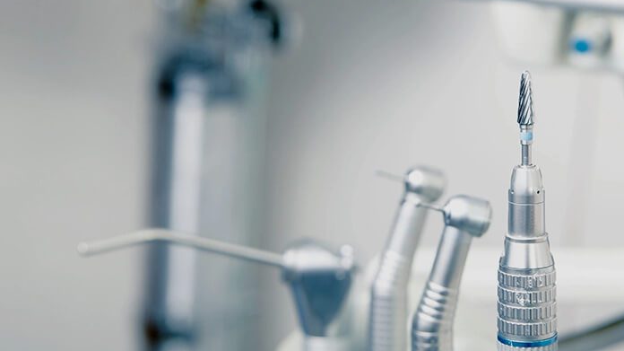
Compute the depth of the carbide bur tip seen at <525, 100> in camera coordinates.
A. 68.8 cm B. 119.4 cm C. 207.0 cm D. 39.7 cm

D

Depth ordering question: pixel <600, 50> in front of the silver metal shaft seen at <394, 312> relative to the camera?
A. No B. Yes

A

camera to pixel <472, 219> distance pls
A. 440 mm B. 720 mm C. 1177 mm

A

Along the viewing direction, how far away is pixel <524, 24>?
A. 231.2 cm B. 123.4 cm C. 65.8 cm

C

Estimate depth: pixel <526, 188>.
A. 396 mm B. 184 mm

A

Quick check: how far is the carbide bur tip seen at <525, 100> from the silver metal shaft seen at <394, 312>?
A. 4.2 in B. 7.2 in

A

